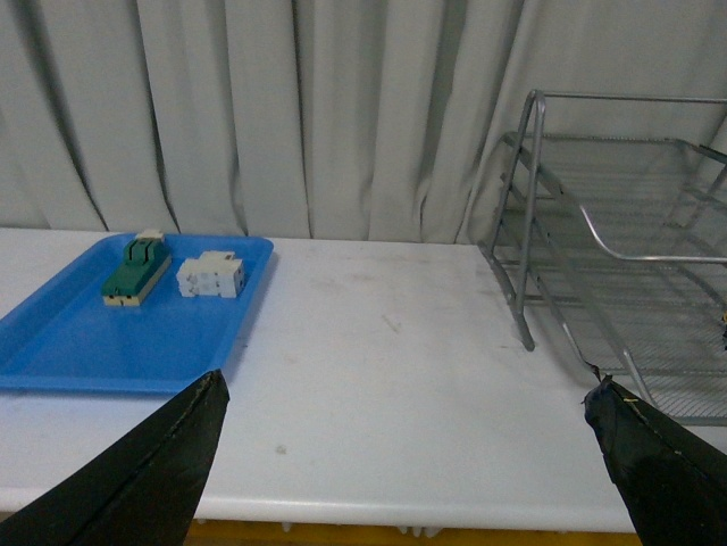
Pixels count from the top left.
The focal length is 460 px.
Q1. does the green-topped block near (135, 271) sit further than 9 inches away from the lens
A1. Yes

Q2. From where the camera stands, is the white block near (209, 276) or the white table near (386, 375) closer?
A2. Looks like the white table.

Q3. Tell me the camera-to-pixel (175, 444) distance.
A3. 3.1 inches, roughly.

